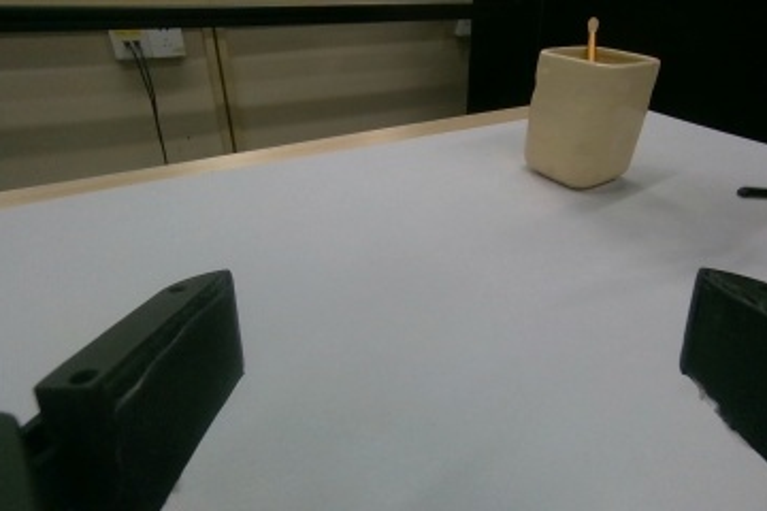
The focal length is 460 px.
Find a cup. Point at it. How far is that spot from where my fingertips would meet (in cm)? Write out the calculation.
Where the fingertips would meet: pixel (456, 282), depth: about 11.2 cm
Cup: pixel (593, 94), depth: about 37.4 cm
Forward = object depth - fingertip depth = 37.4 - 11.2 = 26.2 cm
Right of the fingertips: about 13.7 cm
Down from the fingertips: about -13.7 cm
Straight-line distance = sqrt(forward^2 + right^2 + down^2) = sqrt(26.2^2 + 13.7^2 + (-13.7)^2) = 32.6 cm
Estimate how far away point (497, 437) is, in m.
0.20
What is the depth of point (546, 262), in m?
0.32
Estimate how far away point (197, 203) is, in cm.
37.1
